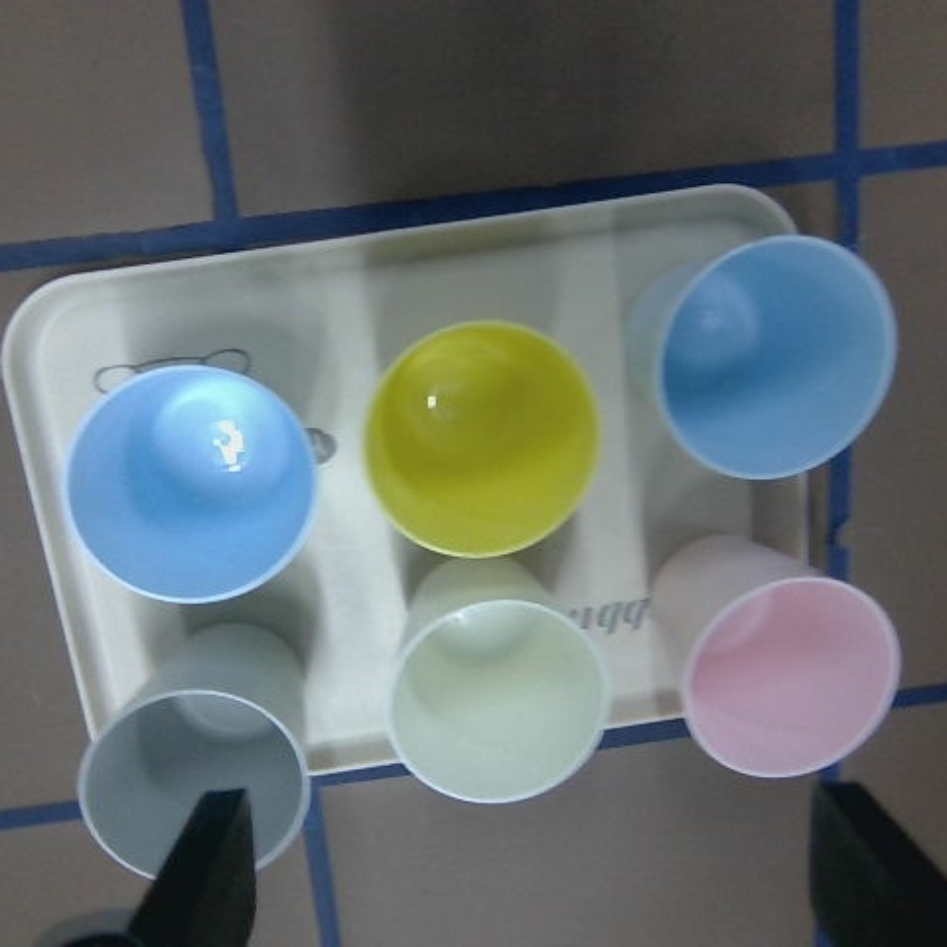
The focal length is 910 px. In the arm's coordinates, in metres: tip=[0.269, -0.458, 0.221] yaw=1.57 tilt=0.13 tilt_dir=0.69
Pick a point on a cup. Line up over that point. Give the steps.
Cup: at (762, 346)
Spot straight below the gripper: (445, 505)
Offset right in the picture ≈ 0.117 m
Offset up in the picture ≈ 0.065 m
Picture right, in the arm's axes = (cos(yaw), sin(yaw)) = (cos(1.57), sin(1.57)) = (0.001, 1.000)
Picture up, in the arm's axes = (-sin(yaw), cos(yaw)) = (-1.000, 0.001)
Move = offset right × picture right + offset up × picture up = 0.117 × (0.001, 1.000) + 0.065 × (-1.000, 0.001) = (-0.065, 0.117) m
New position = tip + move = (0.269, -0.458) + (-0.065, 0.117) = (0.204, -0.341) m
Distance to move = √((-0.065)² + 0.117²) = 0.134 m
Lined up already (within 0.02 m)? 0.134 ≥ 0.02, so no
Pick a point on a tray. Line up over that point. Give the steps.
Tray: at (306, 316)
Spot straight below the gripper: (445, 505)
Offset right in the picture ≈ -0.052 m
Offset up in the picture ≈ 0.078 m
Picture right, in the arm's axes = (cos(yaw), sin(yaw)) = (cos(1.57), sin(1.57)) = (0.001, 1.000)
Picture up, in the arm's axes = (-sin(yaw), cos(yaw)) = (-1.000, 0.001)
Move = offset right × picture right + offset up × picture up = -0.052 × (0.001, 1.000) + 0.078 × (-1.000, 0.001) = (-0.078, -0.052) m
New position = tip + move = (0.269, -0.458) + (-0.078, -0.052) = (0.191, -0.510) m
Distance to move = √((-0.078)² + (-0.052)²) = 0.094 m
Lined up already (within 0.02 m)? 0.094 ≥ 0.02, so no
